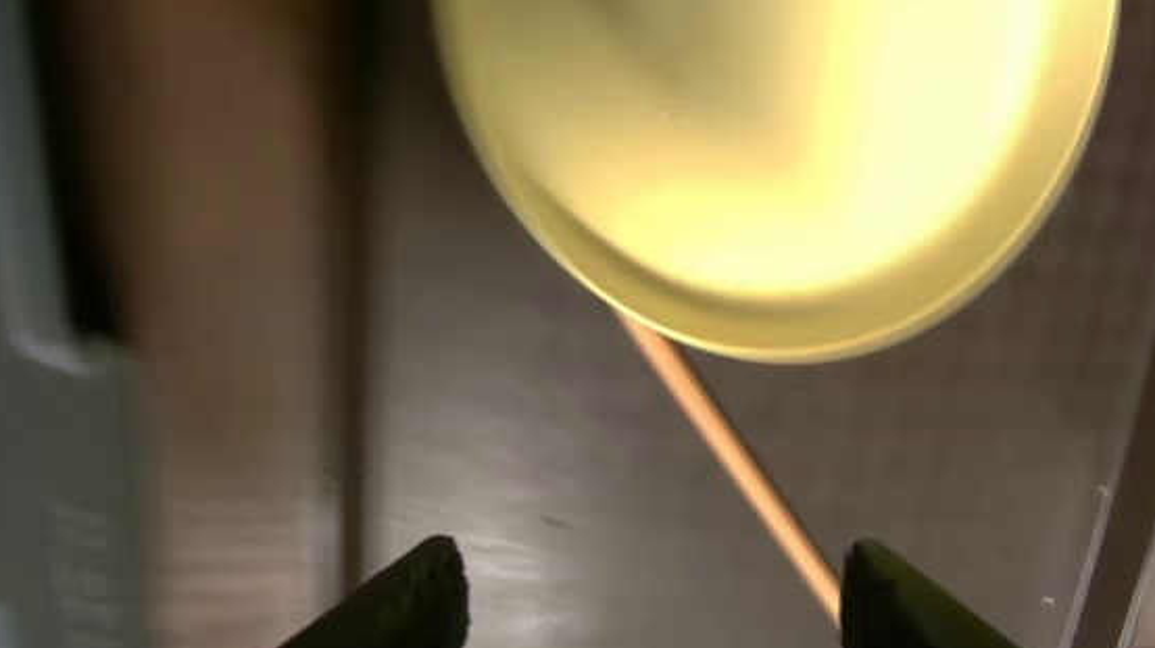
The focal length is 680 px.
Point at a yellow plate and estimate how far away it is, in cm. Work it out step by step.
Pixel: (776, 136)
Edge pixels: (484, 161), (1074, 161)
Span in the image = 1074 - 484 = 590 px
Real span ≈ 17.9 cm
Depth = focal length * real span / span in the image = 680 * 17.9 / 590 = 20.6 cm
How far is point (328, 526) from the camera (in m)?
0.20
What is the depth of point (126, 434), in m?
0.18
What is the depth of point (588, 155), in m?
0.18
